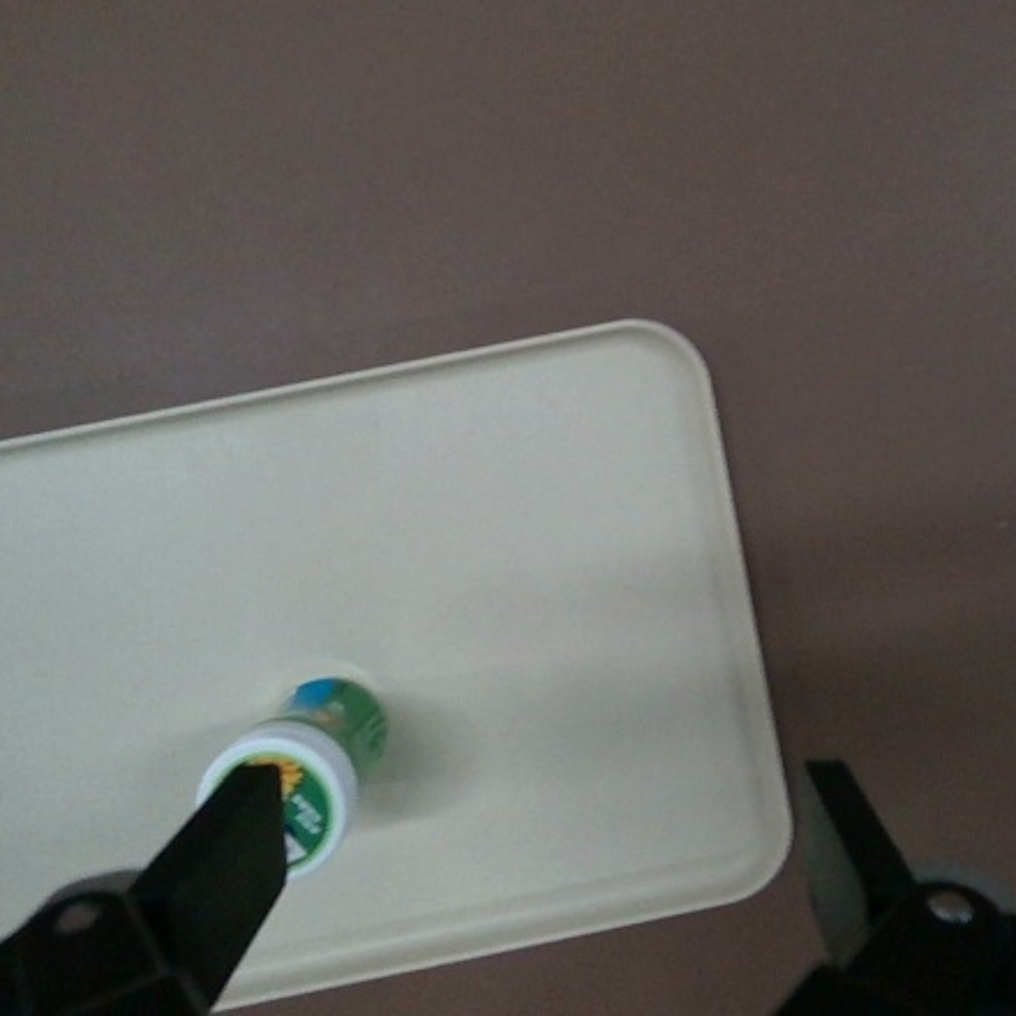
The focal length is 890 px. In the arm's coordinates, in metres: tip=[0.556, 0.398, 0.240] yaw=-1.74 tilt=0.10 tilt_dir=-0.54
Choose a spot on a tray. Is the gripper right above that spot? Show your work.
Tray: at (432, 534)
Where the gripper would land: (563, 563)
Gap right in the picture ≈ -0.058 m
Gap up in the picture ≈ 0.014 m
Picture right, in the arm's axes = (cos(yaw), sin(yaw)) = (cos(-1.74), sin(-1.74)) = (-0.168, -0.986)
Picture up, in the arm's axes = (-sin(yaw), cos(yaw)) = (0.986, -0.168)
Move = gap right × picture right + gap up × picture up = -0.058 × (-0.168, -0.986) + 0.014 × (0.986, -0.168) = (0.024, 0.055) m
Target = tip + move = (0.556, 0.398) + (0.024, 0.055) = (0.580, 0.453) m
Distance to move = √(0.024² + 0.055²) = 0.060 m
Lined up (within 0.02 m)? 0.060 ≥ 0.02, so no
